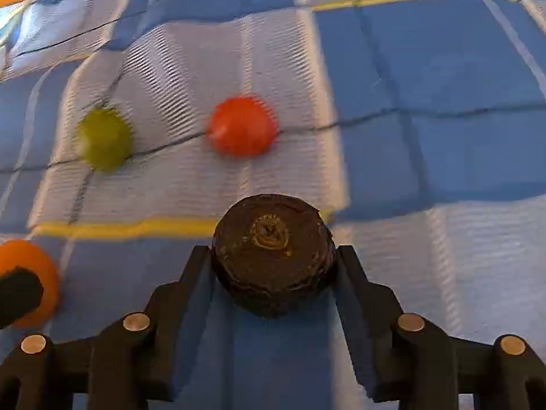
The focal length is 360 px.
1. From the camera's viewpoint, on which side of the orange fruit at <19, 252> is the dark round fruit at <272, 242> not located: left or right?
left
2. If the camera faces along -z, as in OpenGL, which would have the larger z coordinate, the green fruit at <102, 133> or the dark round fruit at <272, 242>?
the dark round fruit
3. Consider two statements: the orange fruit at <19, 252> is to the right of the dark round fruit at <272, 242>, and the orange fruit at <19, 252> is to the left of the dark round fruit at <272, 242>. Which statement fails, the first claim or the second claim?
the first claim
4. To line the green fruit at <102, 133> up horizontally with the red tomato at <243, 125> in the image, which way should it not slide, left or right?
left
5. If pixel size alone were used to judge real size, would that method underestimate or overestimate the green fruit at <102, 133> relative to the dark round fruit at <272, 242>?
underestimate
